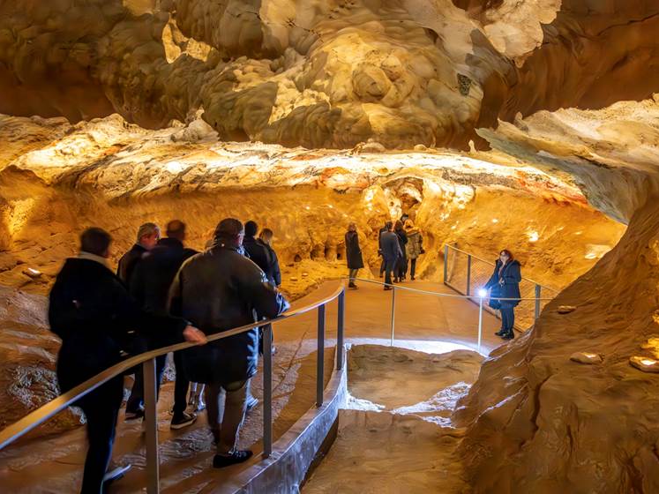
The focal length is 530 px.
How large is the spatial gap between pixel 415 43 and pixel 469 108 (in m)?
0.84

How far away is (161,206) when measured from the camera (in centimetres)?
1314

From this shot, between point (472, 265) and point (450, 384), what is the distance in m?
6.92

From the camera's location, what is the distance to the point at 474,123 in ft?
17.2

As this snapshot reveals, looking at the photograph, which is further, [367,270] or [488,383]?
[367,270]

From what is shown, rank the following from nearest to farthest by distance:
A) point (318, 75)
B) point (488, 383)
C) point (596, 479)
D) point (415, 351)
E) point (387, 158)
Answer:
point (596, 479) → point (488, 383) → point (318, 75) → point (415, 351) → point (387, 158)

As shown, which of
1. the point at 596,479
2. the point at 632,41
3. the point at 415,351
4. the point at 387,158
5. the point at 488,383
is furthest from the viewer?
the point at 387,158

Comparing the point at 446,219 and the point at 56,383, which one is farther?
the point at 446,219

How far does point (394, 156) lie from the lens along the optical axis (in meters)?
9.15

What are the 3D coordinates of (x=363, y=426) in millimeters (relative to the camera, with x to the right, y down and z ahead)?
(280, 1463, 4348)

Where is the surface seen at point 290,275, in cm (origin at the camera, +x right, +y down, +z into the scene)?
(-94, 69, 1287)

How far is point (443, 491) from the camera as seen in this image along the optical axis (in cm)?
330

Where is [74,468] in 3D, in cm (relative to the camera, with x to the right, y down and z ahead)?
(-135, 117, 282)

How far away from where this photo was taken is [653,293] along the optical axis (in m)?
3.86

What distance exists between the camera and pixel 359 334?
7.57m

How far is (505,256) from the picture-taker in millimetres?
7732

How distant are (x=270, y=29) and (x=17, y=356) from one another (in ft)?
12.0

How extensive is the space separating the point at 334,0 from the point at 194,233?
9490mm

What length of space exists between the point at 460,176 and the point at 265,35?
26.7 ft

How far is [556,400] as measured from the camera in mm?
3202

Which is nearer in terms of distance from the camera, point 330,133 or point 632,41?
point 632,41

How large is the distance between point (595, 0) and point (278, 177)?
9287mm

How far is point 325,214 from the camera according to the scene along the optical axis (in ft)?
47.6
